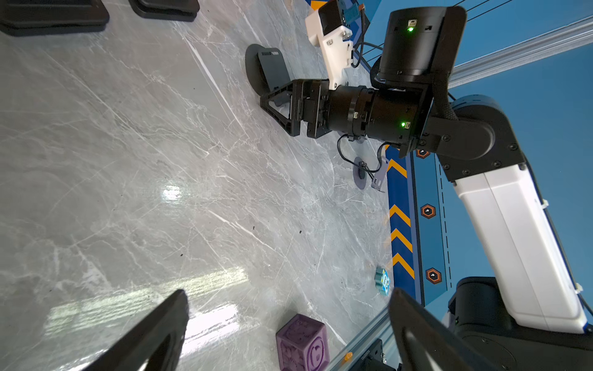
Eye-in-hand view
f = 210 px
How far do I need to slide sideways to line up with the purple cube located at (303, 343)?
Right: 1.9 centimetres.
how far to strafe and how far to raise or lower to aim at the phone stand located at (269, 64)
Left: 3.1 centimetres / up: 9.6 centimetres.
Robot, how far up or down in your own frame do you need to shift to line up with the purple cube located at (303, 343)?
Down: 22.4 centimetres.
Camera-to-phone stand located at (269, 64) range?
Around 31.8 centimetres.
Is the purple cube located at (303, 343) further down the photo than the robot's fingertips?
Yes.
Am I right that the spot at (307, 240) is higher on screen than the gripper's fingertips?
Yes.
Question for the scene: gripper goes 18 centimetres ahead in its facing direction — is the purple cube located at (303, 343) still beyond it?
No.
